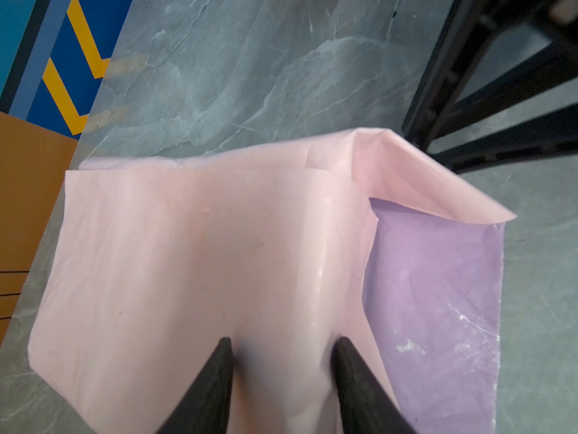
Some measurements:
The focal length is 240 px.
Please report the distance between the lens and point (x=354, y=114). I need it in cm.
17.0 cm.

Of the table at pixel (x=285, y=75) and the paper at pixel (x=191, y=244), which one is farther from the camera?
The table.

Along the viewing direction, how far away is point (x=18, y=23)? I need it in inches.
10.8 in.

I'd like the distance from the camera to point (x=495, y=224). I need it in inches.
5.0 in.

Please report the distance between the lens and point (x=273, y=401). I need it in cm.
8.0 cm.

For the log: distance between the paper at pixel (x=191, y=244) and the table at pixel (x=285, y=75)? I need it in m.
0.156 m.

